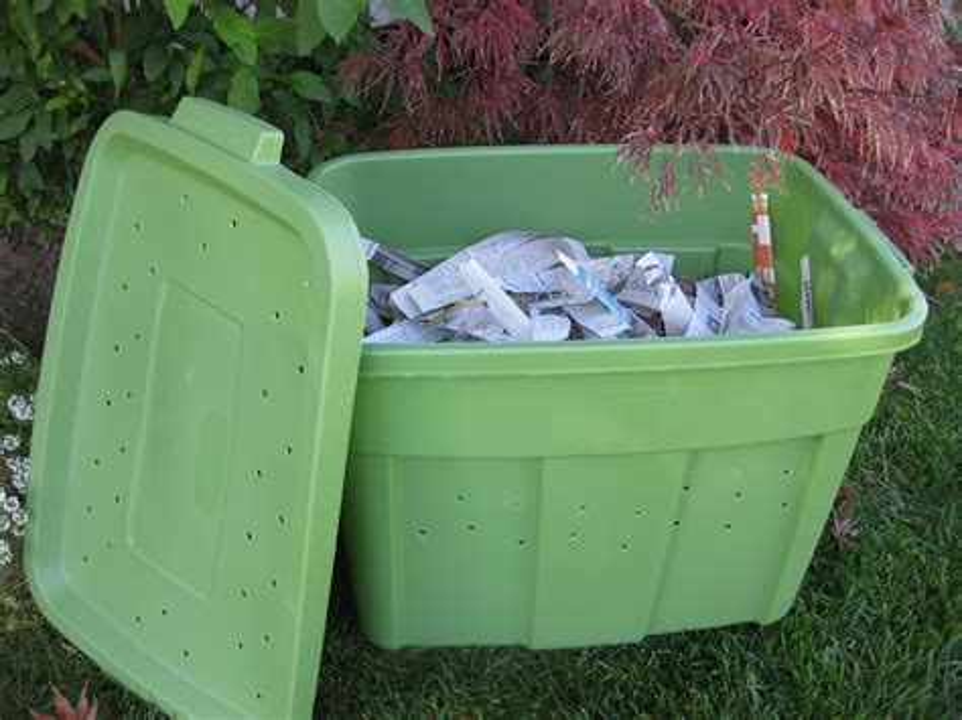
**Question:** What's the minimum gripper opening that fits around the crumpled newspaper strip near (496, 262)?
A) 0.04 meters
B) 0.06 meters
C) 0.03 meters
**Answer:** B)

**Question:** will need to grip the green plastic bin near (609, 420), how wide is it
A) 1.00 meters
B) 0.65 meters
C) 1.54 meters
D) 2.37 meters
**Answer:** B)

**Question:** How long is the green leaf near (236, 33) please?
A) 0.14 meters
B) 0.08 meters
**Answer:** B)

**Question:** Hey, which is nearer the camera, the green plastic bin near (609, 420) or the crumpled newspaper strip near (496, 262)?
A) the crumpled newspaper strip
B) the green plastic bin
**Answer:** B)

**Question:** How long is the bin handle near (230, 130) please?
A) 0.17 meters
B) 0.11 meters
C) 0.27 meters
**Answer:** B)

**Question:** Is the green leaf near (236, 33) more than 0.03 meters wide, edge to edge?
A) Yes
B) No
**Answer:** A)

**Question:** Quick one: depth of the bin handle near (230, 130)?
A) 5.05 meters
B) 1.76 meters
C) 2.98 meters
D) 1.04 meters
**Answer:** B)

